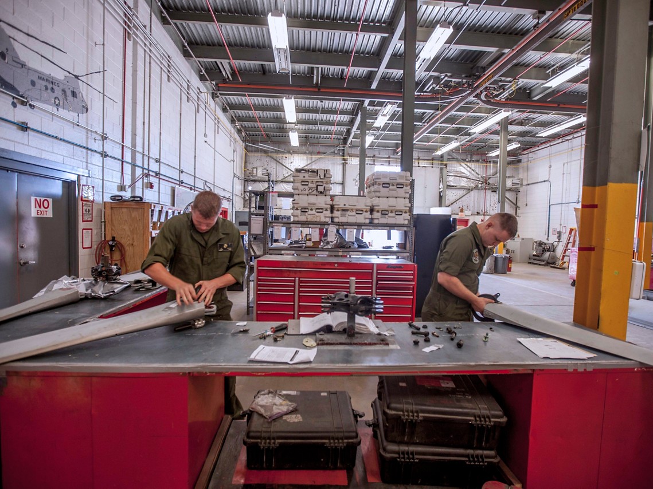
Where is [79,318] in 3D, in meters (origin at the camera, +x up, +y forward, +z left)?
(-0.45, 1.93, 1.50)

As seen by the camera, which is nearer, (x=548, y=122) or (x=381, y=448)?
(x=381, y=448)

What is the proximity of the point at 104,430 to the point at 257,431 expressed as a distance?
0.64 m

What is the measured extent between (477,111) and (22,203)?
408 inches

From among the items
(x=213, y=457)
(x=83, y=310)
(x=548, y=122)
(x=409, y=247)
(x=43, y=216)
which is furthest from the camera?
(x=548, y=122)

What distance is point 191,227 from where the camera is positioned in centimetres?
219

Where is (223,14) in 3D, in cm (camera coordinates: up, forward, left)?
(404, 540, 178)

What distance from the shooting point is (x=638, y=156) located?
2.34 m

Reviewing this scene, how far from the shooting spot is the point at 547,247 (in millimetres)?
11424

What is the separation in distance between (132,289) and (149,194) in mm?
3155

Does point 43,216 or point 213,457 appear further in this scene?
point 43,216

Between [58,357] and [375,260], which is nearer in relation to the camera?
[58,357]

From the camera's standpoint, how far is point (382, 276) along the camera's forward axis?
3.96 metres

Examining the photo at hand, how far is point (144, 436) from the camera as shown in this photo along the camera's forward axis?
1305 mm

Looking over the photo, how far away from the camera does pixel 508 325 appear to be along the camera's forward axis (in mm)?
1964

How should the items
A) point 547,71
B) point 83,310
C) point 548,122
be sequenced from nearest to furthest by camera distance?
point 83,310 → point 547,71 → point 548,122

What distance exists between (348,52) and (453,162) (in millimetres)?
8415

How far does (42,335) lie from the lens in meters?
1.47

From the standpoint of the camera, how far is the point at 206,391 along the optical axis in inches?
62.9

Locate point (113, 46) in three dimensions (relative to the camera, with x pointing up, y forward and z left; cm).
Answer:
(261, 412, 279)

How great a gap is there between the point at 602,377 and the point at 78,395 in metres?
2.32

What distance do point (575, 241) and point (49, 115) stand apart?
43.3 ft

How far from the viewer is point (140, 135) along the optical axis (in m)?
4.87
